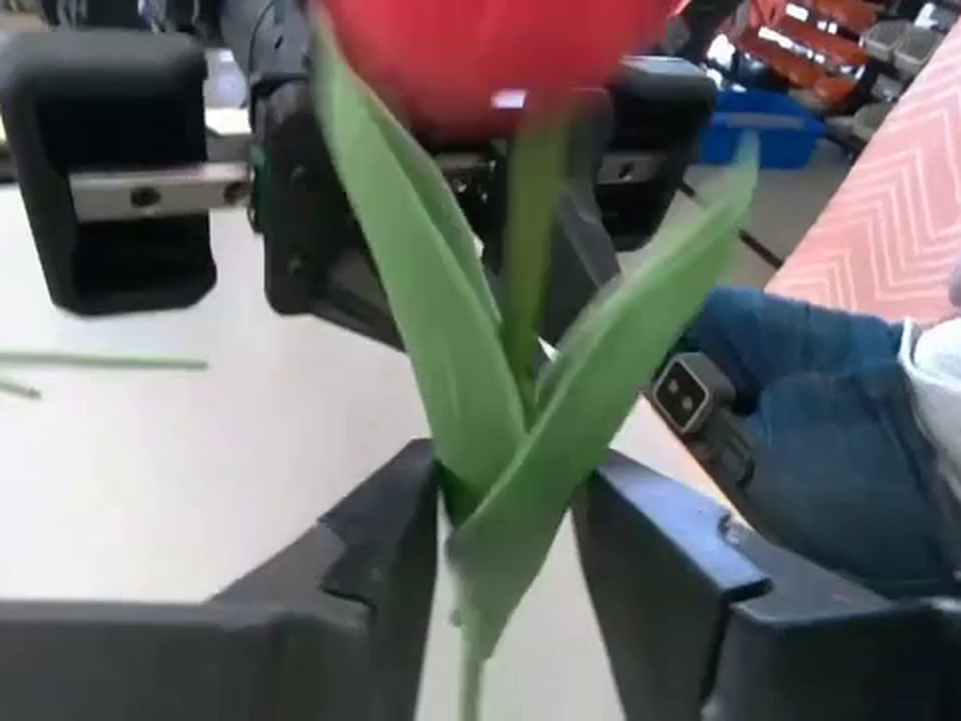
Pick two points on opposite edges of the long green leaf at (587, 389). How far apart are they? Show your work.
Actual size ≈ 1.3 cm
Edges: (552, 369), (626, 413)
Apparent size = √((626 - 552)² + (413 - 369)²) = 86 px
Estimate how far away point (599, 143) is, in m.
0.178
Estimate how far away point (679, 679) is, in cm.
6.8
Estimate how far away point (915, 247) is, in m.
1.817
